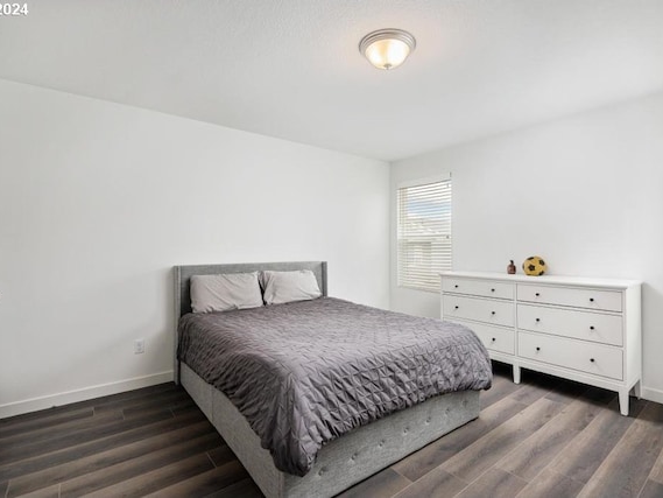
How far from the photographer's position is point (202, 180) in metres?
3.40

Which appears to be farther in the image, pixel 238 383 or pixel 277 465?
pixel 238 383

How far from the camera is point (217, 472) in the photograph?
1892 millimetres

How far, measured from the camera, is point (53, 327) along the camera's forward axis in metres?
2.76

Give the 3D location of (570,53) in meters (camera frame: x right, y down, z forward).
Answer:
(1.43, -1.17, 2.10)

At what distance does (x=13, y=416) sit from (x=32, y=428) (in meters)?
0.31

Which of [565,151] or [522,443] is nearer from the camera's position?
[522,443]

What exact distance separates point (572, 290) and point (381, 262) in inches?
96.4

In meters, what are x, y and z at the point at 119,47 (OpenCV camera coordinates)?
(-1.24, -1.19, 2.18)

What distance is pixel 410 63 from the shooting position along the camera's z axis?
228cm

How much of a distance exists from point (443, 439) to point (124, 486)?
5.67ft

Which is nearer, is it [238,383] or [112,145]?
[238,383]

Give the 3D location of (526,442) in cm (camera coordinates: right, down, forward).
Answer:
(117, 116, 211)

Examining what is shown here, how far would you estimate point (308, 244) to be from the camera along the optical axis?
4129mm

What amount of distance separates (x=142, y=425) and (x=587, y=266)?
3634mm

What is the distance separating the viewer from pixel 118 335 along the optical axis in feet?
9.88

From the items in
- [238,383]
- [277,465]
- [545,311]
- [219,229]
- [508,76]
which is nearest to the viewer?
[277,465]

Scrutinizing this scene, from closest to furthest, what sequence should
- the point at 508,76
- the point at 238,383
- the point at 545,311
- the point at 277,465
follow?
the point at 277,465 → the point at 238,383 → the point at 508,76 → the point at 545,311

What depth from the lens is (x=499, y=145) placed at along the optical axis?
12.0ft

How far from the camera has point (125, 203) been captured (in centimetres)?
304

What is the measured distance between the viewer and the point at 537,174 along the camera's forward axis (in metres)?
3.34

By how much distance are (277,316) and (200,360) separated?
638 mm

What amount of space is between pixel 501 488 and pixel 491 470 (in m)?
0.14
